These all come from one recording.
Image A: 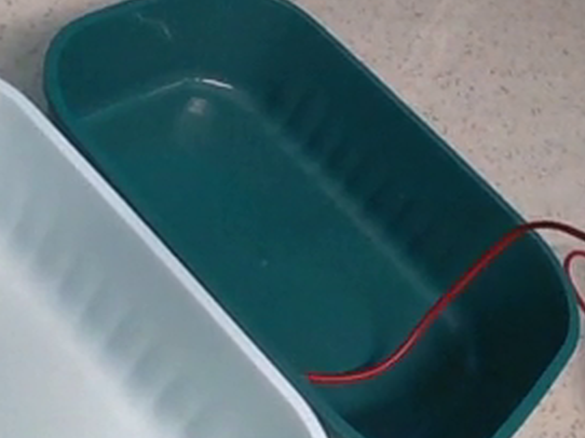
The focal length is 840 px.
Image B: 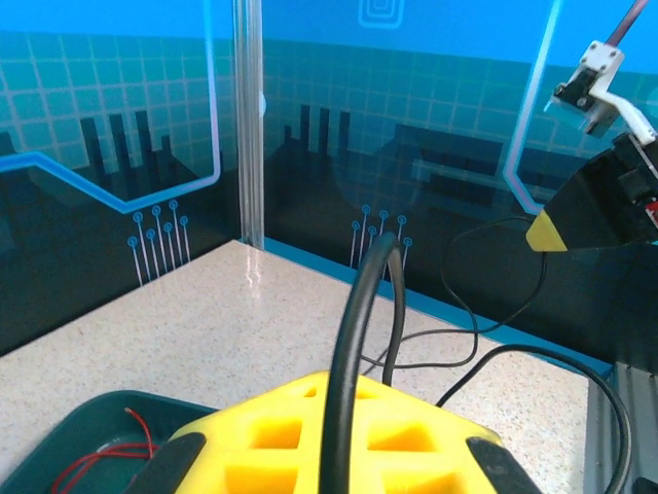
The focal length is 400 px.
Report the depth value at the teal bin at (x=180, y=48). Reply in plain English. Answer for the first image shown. Maybe 43.0 cm.
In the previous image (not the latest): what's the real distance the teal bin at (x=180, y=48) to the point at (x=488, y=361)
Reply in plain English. Just about 21.7 cm.
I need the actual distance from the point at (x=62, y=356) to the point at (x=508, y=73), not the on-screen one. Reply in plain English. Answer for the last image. I'd say 73.8 cm.
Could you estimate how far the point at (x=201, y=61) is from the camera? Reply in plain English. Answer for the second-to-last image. I'd say 44.5 cm.
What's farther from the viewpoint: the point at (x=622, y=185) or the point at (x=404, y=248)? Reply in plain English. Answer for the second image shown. The more distant is the point at (x=404, y=248).
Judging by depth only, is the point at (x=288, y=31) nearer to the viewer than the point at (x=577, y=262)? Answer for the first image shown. Yes
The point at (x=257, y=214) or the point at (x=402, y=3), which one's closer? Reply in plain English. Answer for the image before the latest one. Looks like the point at (x=257, y=214).
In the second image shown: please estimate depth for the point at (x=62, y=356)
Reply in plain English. About 55.4 cm.
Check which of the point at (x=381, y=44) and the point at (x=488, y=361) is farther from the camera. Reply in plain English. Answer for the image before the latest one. It's the point at (x=381, y=44).
